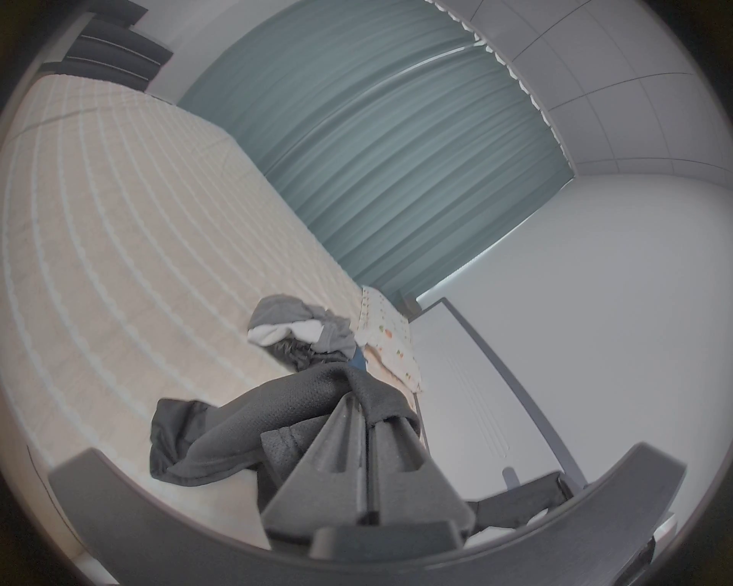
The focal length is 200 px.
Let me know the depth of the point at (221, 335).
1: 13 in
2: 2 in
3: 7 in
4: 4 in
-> 1
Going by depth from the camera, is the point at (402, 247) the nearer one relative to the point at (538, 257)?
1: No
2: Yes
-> 1
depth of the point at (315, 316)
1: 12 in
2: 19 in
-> 2
